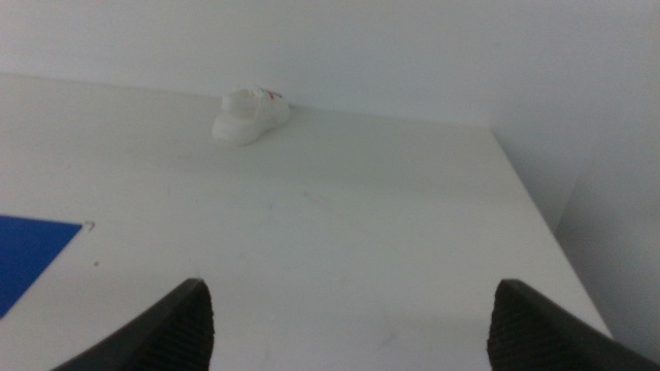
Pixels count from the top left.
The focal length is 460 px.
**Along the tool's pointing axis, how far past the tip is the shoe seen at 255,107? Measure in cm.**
Roughly 42.4 cm.

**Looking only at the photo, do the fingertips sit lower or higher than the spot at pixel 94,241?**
Lower.

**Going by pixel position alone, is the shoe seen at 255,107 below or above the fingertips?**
Above.

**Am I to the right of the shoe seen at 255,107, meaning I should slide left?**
Yes.

